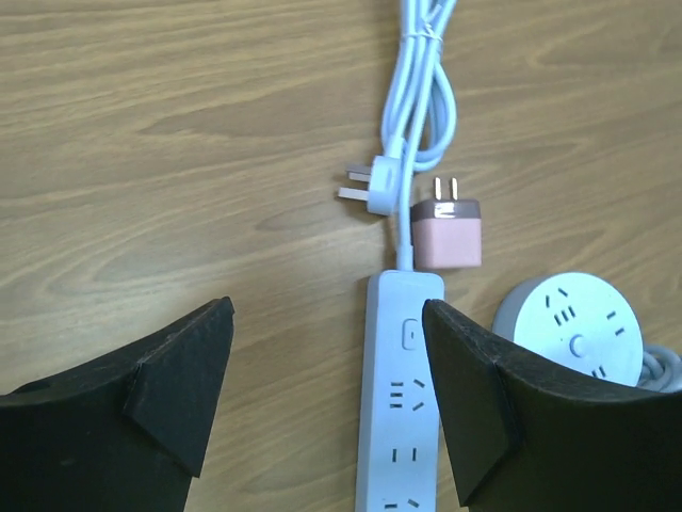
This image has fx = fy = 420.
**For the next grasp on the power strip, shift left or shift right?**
right

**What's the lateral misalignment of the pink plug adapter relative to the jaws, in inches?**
2.8 to the right

